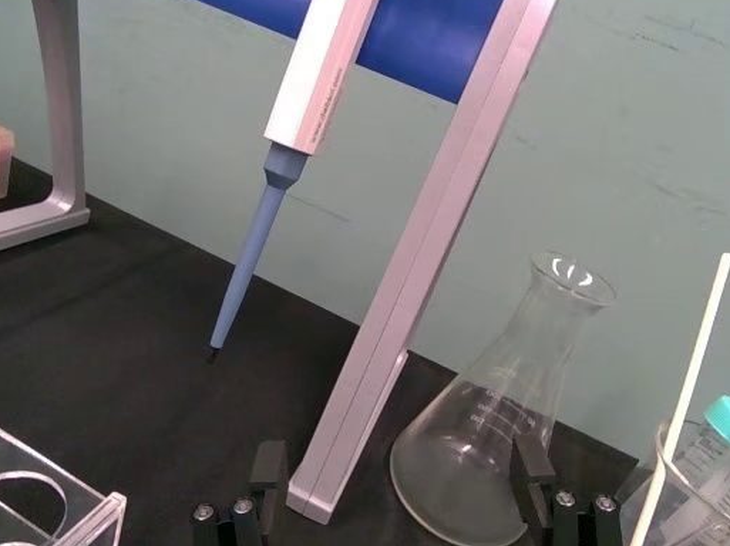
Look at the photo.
Input: What depth does the camera see the point at (x=446, y=74) at? (Unit: cm) Tell me briefly.
Output: About 24.5 centimeters.
Input: What depth does the camera see the point at (x=530, y=12) at? (Unit: cm) Tell me briefly.
Output: About 23.2 centimeters.
Input: What depth does the camera see the point at (x=78, y=485) at? (Unit: cm) Tell me briefly.
Output: About 17.7 centimeters.
